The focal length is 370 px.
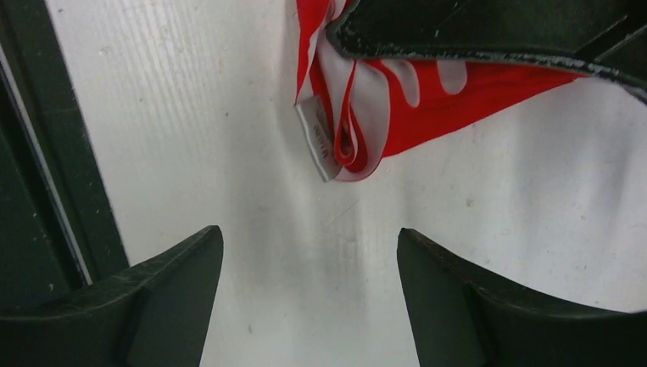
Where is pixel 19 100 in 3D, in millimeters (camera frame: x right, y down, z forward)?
(-142, -39, 168)

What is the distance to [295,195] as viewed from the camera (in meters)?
0.197

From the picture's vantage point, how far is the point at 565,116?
205 mm

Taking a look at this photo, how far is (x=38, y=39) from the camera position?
0.160 metres

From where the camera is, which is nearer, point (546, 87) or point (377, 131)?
point (377, 131)

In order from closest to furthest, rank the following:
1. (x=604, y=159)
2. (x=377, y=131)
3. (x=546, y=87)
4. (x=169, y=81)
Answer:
1. (x=377, y=131)
2. (x=169, y=81)
3. (x=546, y=87)
4. (x=604, y=159)

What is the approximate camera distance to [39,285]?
0.193 meters

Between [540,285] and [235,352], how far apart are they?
7.93 inches

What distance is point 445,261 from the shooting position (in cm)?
10.3

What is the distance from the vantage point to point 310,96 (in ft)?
0.476

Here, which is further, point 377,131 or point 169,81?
point 169,81

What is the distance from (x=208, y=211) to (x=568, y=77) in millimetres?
199

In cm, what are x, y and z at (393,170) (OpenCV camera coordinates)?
(3.8, -0.7, 20.1)

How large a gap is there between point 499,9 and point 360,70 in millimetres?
49

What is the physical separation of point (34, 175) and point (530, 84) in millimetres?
250

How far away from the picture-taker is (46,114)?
171mm

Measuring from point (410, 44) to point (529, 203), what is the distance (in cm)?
14.3

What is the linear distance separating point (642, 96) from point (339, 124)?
0.312 ft

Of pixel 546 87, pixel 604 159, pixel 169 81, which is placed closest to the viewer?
pixel 169 81

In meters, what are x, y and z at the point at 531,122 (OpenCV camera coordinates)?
(0.114, -0.033, 0.203)

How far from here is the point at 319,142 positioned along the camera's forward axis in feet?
0.475

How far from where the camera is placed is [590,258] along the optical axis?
0.788 ft
